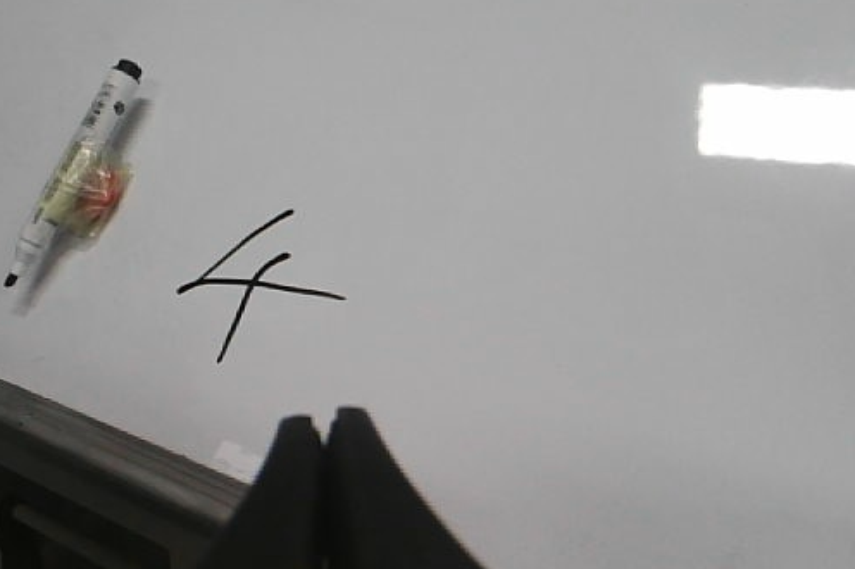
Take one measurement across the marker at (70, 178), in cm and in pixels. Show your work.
Real span ≈ 13.3 cm
Edge pixels: (11, 285), (134, 63)
Span in the image = √((134 − 11)² + (285 − 63)²) = 254 px
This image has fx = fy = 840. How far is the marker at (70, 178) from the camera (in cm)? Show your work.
Depth = focal length × real span / span in the image = 840 × 13.3 / 254 = 44.0 cm
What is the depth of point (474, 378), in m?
0.318
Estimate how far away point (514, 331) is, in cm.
31.8
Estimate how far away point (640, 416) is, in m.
0.287
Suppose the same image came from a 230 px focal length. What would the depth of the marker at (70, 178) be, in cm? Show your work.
Depth = focal length × real span / span in the image = 230 × 13.3 / 254 = 12.0 cm
